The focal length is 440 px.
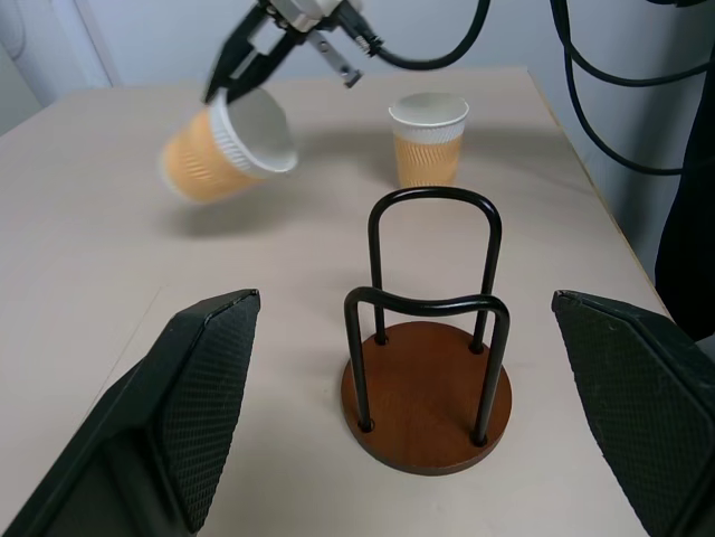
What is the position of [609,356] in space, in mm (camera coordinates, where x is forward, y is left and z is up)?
(80, -47, -16)

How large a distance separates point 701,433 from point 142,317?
0.358 meters

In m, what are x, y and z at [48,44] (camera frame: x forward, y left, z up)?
(0.800, 0.567, 0.415)

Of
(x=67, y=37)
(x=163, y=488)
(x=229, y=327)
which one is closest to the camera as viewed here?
(x=163, y=488)

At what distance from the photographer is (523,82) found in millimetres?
607

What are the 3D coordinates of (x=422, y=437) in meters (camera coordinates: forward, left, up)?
(0.237, -0.036, -0.092)

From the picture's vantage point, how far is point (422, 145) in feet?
1.261

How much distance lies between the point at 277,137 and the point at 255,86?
2.23 inches

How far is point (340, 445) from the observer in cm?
25.5

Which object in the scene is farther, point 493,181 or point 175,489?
point 493,181

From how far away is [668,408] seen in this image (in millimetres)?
65

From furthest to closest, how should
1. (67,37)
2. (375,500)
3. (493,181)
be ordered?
(67,37), (493,181), (375,500)

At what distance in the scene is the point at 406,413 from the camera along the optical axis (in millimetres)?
249

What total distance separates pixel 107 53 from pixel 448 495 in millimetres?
952

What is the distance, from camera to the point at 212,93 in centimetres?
30.6

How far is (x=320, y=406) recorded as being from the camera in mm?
273

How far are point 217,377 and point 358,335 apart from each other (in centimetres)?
11.8

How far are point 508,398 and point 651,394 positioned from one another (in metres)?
0.195

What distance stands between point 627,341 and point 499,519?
0.186 meters

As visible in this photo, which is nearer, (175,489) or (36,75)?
(175,489)

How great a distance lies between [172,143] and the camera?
0.347m

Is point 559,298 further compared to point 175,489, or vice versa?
point 559,298

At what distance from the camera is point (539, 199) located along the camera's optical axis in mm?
409
